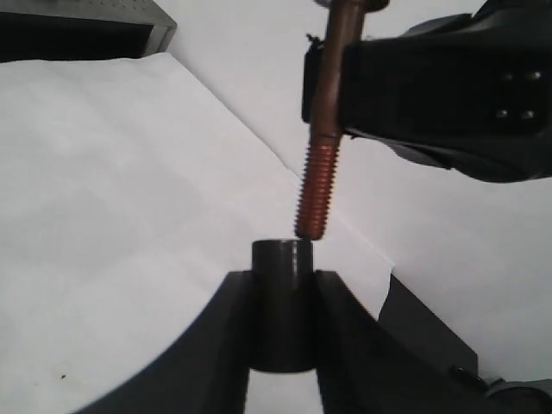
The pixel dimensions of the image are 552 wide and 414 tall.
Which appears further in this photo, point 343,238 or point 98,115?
point 343,238

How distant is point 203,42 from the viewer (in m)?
0.81

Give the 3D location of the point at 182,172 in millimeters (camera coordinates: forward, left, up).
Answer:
(610, 135, 24)

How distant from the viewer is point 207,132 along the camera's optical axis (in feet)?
2.37

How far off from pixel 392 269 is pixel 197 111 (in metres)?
0.45

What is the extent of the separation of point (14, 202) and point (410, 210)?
57.1 cm

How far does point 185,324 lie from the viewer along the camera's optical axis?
1.444 feet

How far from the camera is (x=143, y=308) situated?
16.73 inches

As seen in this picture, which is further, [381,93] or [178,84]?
[178,84]

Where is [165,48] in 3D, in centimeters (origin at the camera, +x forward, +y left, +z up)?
(84.5, 22.0, 27.7)

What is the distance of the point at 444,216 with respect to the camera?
0.70m

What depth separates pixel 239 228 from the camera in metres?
0.60

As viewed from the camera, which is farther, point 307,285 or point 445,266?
point 445,266

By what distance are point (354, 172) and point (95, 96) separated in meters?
0.43

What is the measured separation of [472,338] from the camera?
29.50 inches

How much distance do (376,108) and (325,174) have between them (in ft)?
0.09

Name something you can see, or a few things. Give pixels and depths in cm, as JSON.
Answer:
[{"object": "sleeve", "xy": [282, 256], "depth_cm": 11.2}, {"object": "bolt", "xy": [314, 190], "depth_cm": 13.1}]

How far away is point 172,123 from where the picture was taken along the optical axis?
67.7 centimetres
